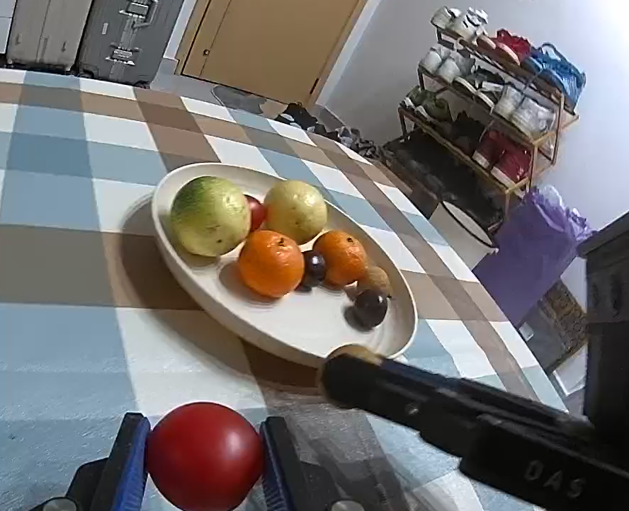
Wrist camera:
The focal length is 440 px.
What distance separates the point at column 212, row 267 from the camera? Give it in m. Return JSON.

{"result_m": 0.266}

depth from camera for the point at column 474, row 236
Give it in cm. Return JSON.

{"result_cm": 134.8}

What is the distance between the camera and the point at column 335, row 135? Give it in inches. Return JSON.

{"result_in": 82.8}

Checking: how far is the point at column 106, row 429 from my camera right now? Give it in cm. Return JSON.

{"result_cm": 15.1}

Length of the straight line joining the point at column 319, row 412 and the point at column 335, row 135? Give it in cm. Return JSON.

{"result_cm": 200.0}

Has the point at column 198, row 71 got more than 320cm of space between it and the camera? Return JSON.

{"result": false}

